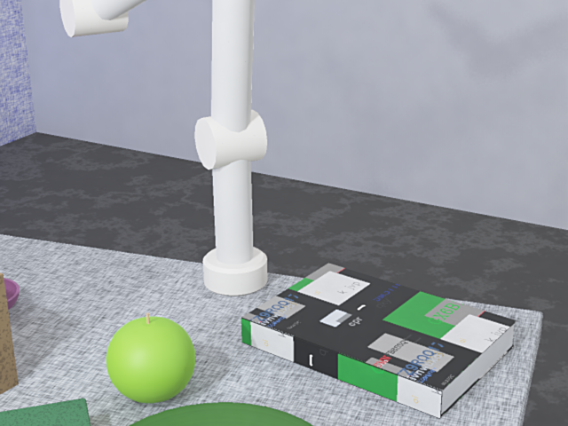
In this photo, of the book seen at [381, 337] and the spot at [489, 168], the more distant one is the spot at [489, 168].
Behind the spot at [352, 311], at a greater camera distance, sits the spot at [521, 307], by 1.86 m.
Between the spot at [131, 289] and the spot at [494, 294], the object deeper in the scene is the spot at [494, 294].
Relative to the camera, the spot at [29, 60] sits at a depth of 4.40 m.
